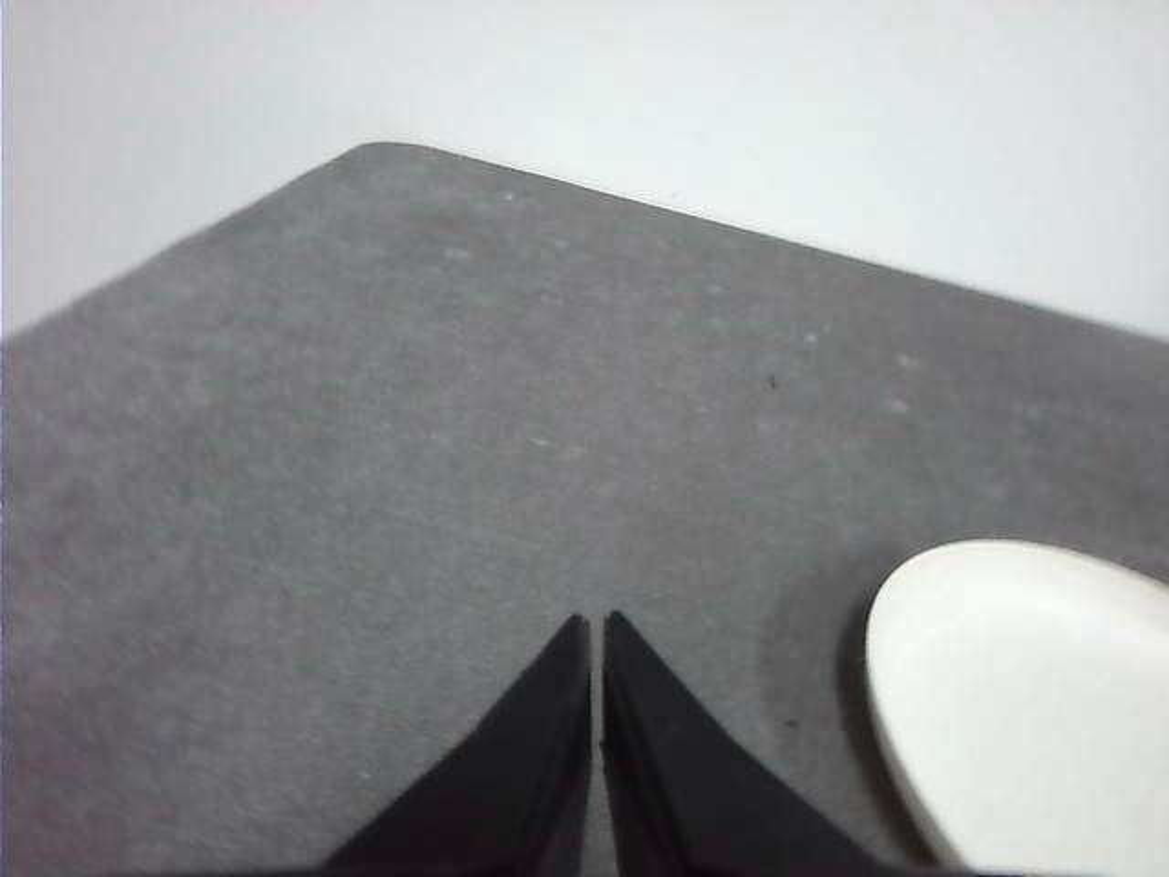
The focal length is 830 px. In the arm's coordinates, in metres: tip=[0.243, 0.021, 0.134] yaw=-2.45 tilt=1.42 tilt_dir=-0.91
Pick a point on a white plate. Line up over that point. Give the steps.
White plate: at (1032, 704)
Going straight down, the gripper lands: below the image
Error right in the image ≈ 0.186 m
Error up in the image ≈ 0.125 m
Image right, in the arm's axes = (cos(yaw), sin(yaw)) = (cos(-2.45), sin(-2.45)) = (-0.770, -0.638)
Image up, in the arm's axes = (-sin(yaw), cos(yaw)) = (0.638, -0.770)
Move = error right · image right + error up · image up = 0.186 · (-0.770, -0.638) + 0.125 · (0.638, -0.770) = (-0.063, -0.215) m
Target = tip + move = (0.243, 0.021) + (-0.063, -0.215) = (0.180, -0.194) m
Distance to move = √((-0.063)² + (-0.215)²) = 0.224 m
Lined up to begin with (within 0.02 m)? 0.224 ≥ 0.02, so no
